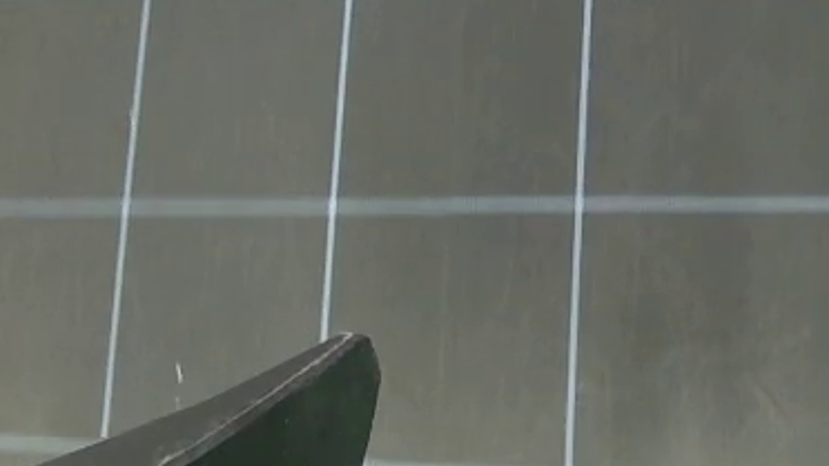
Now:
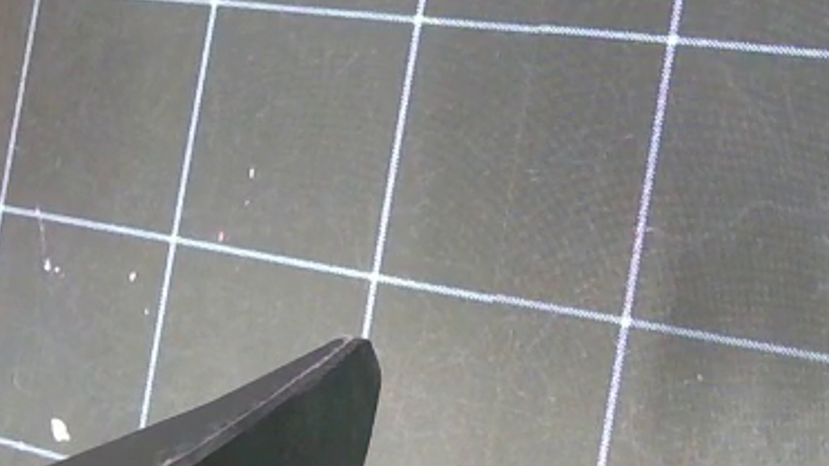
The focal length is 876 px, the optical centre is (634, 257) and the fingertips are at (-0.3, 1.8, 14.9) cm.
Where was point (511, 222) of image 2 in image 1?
[445, 394]
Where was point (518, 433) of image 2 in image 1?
out of view
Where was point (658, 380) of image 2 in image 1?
out of view
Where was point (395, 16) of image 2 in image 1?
[310, 205]
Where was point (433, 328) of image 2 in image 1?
out of view
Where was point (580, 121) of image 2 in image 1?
[500, 290]
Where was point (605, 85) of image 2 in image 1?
[519, 254]
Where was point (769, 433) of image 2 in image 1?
out of view
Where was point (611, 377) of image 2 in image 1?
out of view
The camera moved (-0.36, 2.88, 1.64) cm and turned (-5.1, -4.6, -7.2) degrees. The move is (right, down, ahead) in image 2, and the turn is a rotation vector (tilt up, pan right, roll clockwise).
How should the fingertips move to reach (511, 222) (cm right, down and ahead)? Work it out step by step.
Match in image 1: (445, 394)
Lens distortion: small
Corrected for the turn = (445, 394) rotated by (5.1, 4.6, 7.2) degrees = (508, 294)
Shift in y = 294 − 222 = 72 px
Pixels from centre = 294 − 257 = 37 px
Depth = (focal length × move down − pixels from centre × move ahead) / shift = (876 × 2.88 − 37 × 1.64) / 72 = (2522.88 − 60.68) / 72 = 2462.2 / 72 = 34.2 cm
Right of the camera = (x − centre x) × depth / focal length = (511 − 634) × 34.2 / 876 = -4.8 cm
Down from the camera = (y − centre y) × depth / focal length = (222 − 257) × 34.2 / 876 = -1.4 cm
From the fingertips = (right, down, depth) − fingertips = (-4.8, -1.4, 34.2) − (-0.3, 1.8, 14.9) = (-4.5, -3.2, 19.3) cm
Would closing now pinch that exact spot? no
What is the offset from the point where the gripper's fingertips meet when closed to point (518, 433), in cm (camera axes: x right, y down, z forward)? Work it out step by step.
Match in image 1: out of view, so can't triangulate
Depth by eye ≈ 34.0 cm
Right of the camera = (x − centre x) × depth / focal length = (518 − 634) × 34.0 / 876 = -4.5 cm
Down from the camera = (y − centre y) × depth / focal length = (433 − 257) × 34.0 / 876 = 6.8 cm
From the fingertips = (right, down, depth) − fingertips = (-4.5, 6.8, 34.0) − (-0.3, 1.8, 14.9) = (-4.2, 5.0, 19.1) cm
Would closing now pinch that exact spot? no
